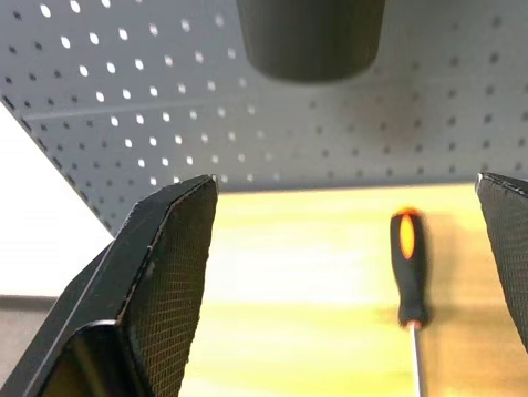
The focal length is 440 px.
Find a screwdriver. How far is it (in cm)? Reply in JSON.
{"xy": [407, 230], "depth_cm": 30.2}
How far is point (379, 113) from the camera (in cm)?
34.0
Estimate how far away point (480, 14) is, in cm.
26.8
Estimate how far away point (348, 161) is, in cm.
37.8
